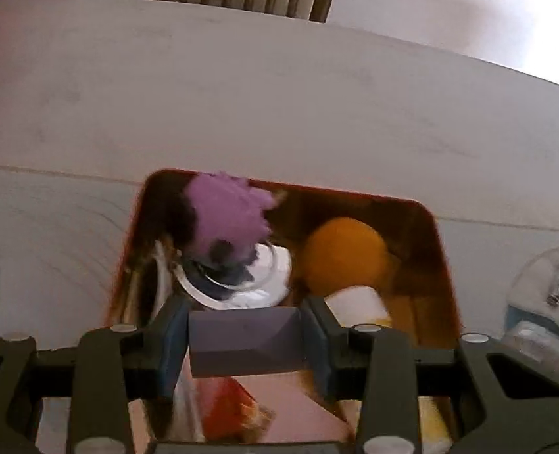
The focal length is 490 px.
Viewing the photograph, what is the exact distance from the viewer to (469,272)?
366 millimetres

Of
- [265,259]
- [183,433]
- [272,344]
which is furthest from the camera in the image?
[265,259]

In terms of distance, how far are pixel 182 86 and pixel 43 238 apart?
21.0cm

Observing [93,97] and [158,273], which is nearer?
[158,273]

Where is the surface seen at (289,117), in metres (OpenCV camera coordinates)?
(0.009, -0.100, 0.444)

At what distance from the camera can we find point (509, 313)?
345mm

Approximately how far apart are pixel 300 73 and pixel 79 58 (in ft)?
0.756

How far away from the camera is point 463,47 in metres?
1.280

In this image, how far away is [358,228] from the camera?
0.288 meters

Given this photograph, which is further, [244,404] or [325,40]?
[325,40]

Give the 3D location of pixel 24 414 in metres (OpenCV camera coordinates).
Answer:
(-0.043, 0.034, 0.073)

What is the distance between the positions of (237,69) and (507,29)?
1.111 metres

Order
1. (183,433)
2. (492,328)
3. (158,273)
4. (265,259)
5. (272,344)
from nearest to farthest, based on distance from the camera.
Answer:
(272,344) → (183,433) → (158,273) → (265,259) → (492,328)

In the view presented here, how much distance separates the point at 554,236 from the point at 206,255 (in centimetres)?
33.3

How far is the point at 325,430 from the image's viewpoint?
23.9cm

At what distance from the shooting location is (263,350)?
0.442 feet

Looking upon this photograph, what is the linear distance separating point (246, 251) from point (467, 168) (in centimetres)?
27.7

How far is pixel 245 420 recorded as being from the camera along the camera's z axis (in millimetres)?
234

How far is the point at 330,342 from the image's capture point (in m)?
0.108

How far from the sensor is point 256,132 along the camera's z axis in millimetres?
422

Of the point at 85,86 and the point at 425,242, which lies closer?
the point at 425,242

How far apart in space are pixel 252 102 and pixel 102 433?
0.413 metres

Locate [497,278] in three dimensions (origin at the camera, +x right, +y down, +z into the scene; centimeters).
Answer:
(17.4, 4.3, 36.6)
